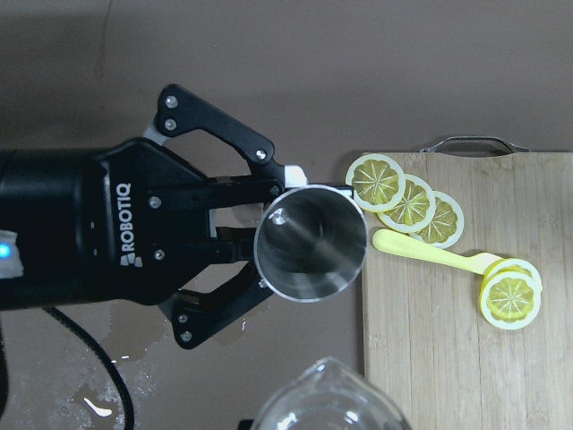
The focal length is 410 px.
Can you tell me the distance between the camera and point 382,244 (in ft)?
1.310

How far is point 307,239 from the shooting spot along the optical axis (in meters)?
0.212

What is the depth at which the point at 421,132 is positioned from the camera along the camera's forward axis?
1.436 feet

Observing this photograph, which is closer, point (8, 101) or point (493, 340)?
point (493, 340)

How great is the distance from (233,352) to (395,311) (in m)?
0.164

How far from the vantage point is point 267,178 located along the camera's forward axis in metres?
0.206

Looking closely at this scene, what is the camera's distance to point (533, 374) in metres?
0.400

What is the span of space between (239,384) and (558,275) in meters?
0.333

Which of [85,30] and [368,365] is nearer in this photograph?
[368,365]

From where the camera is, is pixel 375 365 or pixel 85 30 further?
pixel 85 30

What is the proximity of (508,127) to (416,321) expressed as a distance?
228mm

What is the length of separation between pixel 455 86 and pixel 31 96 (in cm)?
44.6

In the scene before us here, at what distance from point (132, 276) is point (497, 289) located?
1.118 feet

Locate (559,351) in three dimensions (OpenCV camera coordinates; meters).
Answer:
(0.266, 0.135, 0.403)

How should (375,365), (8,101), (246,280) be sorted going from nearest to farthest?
(246,280) < (375,365) < (8,101)

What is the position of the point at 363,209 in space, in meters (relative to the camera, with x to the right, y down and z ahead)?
(0.074, -0.004, 0.404)

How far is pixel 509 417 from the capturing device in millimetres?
395

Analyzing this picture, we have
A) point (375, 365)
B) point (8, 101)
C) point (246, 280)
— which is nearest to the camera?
point (246, 280)

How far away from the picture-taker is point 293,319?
41.4 centimetres

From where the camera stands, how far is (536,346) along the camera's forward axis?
1.321 feet

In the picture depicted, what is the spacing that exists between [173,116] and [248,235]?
69 mm

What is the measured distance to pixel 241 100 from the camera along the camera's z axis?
1.430 ft

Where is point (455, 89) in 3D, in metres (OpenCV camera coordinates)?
(0.180, -0.134, 0.444)
